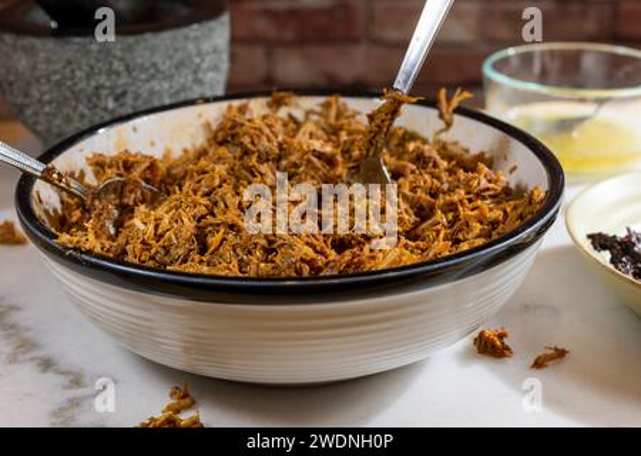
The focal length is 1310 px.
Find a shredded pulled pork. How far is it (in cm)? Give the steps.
Location: (314, 158)
Opposite edges: (49, 218), (536, 188)
Apparent span = √((536 - 49)² + (218 - 188)²) = 488 px
Physical span ≈ 27.9 cm
Depth = focal length × physical span / apparent span = 1310 × 27.9 / 488 = 74.9 cm
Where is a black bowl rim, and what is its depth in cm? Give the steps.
Location: (306, 282)
Opposite edges: (33, 240), (554, 218)
Apparent span = √((554 - 33)² + (240 - 218)²) = 521 px
Physical span ≈ 24.0 cm
Depth = focal length × physical span / apparent span = 1310 × 24.0 / 521 = 60.3 cm
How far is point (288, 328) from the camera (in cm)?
59.9
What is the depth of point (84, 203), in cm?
76.4
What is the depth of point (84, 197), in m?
0.759
